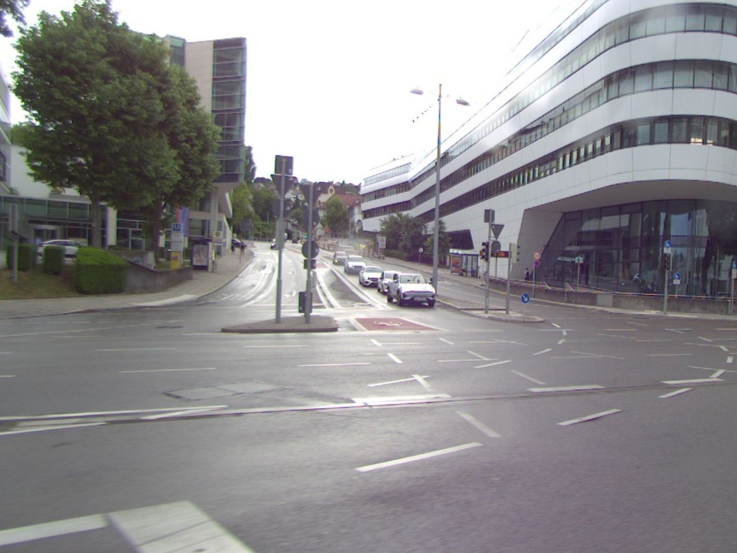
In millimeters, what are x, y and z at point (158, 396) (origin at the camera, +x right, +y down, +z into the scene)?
(-2966, 1653, 8944)

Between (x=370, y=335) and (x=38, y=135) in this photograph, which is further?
(x=38, y=135)

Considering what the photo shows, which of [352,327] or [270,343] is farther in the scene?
[352,327]

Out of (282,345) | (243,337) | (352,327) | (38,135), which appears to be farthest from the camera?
(38,135)

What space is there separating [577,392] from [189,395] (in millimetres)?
5939

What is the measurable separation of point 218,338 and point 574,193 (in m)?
43.3

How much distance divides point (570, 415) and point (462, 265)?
60.4 metres

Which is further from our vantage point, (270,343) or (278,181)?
(278,181)

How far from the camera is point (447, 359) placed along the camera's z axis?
41.6ft

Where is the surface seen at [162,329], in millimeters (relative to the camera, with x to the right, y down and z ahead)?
(-5921, 1492, 18307)

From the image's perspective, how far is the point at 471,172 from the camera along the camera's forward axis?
248 feet

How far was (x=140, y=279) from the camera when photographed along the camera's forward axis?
34823 mm

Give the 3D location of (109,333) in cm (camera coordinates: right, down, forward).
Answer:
(-695, 150, 1725)

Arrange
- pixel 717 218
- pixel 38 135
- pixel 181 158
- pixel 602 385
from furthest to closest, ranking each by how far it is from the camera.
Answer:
pixel 717 218 → pixel 181 158 → pixel 38 135 → pixel 602 385

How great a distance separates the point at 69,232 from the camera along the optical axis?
73.1 meters

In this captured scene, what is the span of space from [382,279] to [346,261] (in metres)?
19.8

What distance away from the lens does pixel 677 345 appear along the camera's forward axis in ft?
52.2

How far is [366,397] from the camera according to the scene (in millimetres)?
8751

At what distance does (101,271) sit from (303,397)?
26367 millimetres

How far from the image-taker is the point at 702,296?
3429 centimetres

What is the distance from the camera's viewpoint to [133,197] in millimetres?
40533

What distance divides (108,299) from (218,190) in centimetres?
5486

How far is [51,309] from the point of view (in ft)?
80.9
